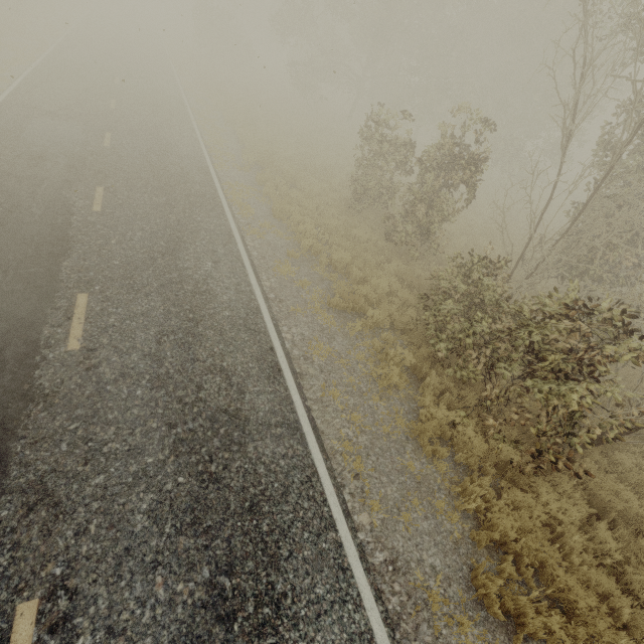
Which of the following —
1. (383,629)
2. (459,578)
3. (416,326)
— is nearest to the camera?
(383,629)

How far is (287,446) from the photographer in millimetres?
5438

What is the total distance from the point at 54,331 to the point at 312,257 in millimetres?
7039

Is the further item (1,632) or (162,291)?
(162,291)

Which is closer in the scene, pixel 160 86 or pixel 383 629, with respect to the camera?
pixel 383 629

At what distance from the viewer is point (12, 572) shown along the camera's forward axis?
3.45m

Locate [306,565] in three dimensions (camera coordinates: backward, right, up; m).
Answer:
(-4.29, -0.21, -3.24)

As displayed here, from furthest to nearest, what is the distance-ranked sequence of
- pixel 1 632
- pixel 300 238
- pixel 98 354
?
pixel 300 238, pixel 98 354, pixel 1 632

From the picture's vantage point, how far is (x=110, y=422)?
190 inches

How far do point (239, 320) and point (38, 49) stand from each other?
25188 millimetres

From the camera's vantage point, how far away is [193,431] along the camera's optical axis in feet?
16.8

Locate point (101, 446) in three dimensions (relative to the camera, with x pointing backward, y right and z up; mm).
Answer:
(-4562, -3130, -1761)

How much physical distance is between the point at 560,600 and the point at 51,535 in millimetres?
7040

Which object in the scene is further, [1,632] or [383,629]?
[383,629]

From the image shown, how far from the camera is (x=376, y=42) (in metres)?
23.8

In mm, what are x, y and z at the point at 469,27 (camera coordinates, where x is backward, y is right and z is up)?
(-23766, 10880, 21723)

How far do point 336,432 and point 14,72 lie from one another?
22473mm

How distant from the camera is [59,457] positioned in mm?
4320

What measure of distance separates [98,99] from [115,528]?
19062 mm

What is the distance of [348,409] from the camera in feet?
21.6

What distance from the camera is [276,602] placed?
391 cm

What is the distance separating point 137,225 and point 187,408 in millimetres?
5898
